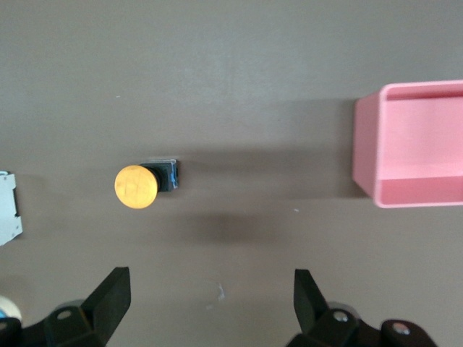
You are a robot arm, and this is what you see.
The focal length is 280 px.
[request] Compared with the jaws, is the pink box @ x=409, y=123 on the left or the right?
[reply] right
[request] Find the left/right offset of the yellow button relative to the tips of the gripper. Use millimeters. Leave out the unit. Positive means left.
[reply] 73
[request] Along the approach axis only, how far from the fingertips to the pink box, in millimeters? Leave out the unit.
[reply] 150
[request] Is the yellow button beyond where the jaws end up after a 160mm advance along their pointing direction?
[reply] Nope.
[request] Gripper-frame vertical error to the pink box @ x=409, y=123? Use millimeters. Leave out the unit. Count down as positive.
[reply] -99
